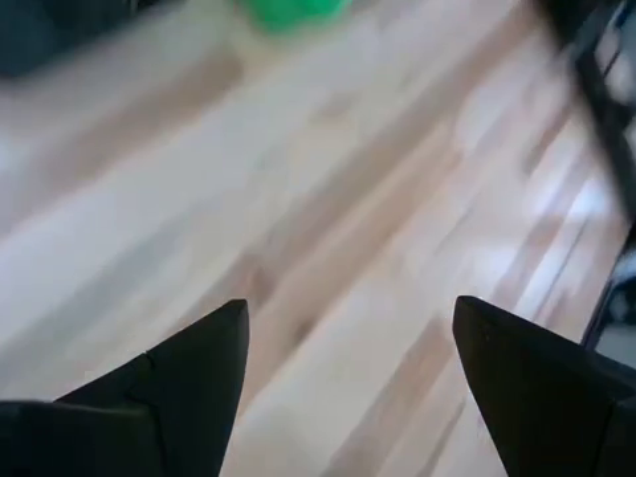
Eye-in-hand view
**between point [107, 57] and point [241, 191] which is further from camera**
point [241, 191]

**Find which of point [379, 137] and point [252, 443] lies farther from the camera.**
point [379, 137]

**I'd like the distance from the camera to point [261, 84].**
32.4 centimeters

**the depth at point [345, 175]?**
36.4 centimeters

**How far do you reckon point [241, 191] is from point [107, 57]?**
11.7 centimeters

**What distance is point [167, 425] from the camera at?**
6.0 centimeters

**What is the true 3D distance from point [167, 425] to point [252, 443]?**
26.2 centimeters

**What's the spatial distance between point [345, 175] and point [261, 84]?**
9.9 centimeters

